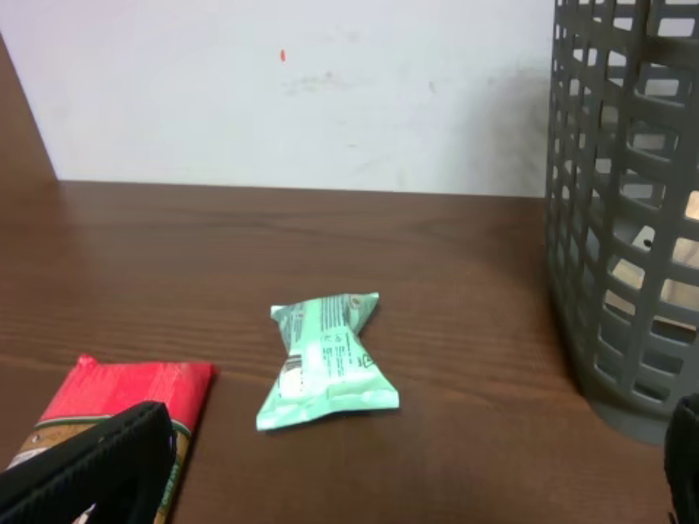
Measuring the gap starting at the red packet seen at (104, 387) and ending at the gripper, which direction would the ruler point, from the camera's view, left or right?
right
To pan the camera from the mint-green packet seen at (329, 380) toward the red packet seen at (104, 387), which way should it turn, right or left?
left
